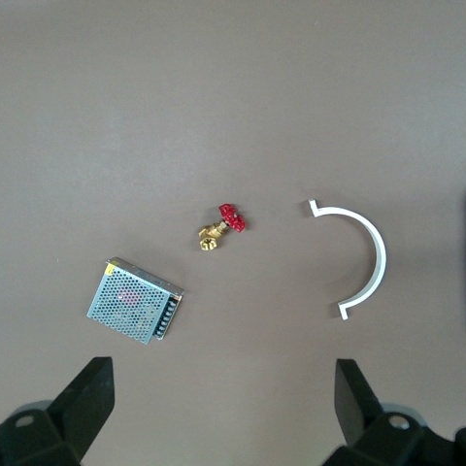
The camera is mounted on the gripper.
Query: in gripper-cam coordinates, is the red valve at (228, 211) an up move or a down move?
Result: up
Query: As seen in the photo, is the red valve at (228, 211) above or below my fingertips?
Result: above
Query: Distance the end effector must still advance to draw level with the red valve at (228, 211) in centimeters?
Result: approximately 40.9 centimeters
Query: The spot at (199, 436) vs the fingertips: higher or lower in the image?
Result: lower
